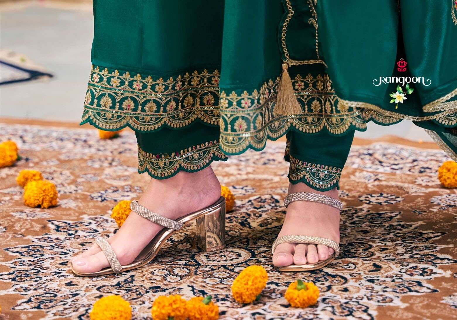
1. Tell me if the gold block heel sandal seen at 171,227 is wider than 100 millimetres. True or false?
False
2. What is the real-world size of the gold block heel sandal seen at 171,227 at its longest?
235 millimetres
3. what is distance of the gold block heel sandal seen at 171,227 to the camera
1184 millimetres
